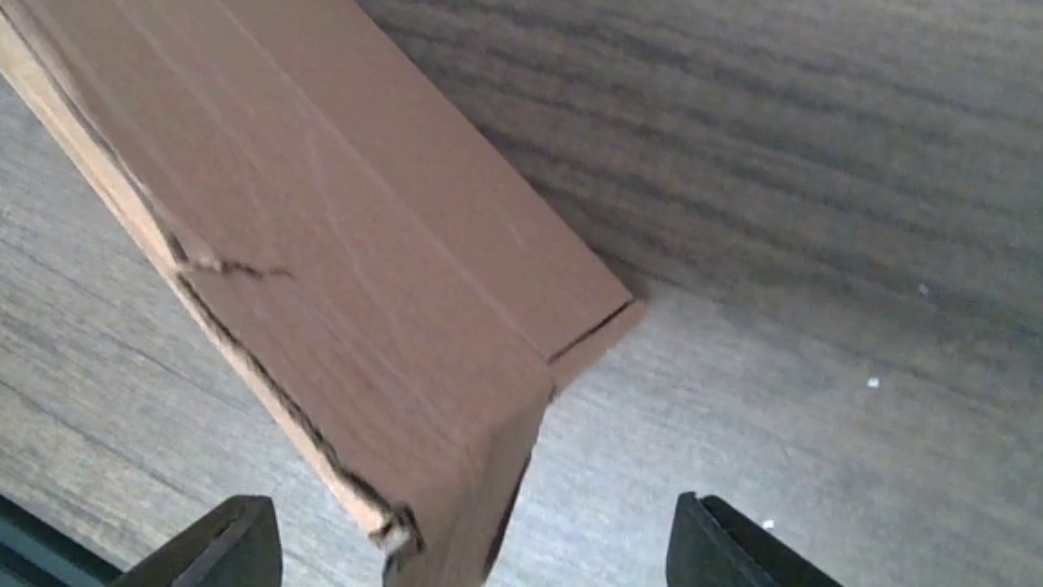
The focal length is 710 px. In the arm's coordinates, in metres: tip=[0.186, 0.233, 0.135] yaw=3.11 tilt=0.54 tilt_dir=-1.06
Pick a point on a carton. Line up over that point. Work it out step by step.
Carton: at (400, 400)
Where the gripper would land: (474, 538)
Offset right in the picture ≈ -0.009 m
Offset up in the picture ≈ 0.019 m
Picture right, in the arm's axes = (cos(yaw), sin(yaw)) = (cos(3.11), sin(3.11)) = (-1.000, 0.032)
Picture up, in the arm's axes = (-sin(yaw), cos(yaw)) = (-0.032, -1.000)
Move = offset right × picture right + offset up × picture up = -0.009 × (-1.000, 0.032) + 0.019 × (-0.032, -1.000) = (0.008, -0.019) m
Target = tip + move = (0.186, 0.233) + (0.008, -0.019) = (0.194, 0.214) m
Length of the move = √(0.008² + (-0.019)²) = 0.021 m
Lined up before moving (within 0.02 m)? 0.021 ≥ 0.02, so no
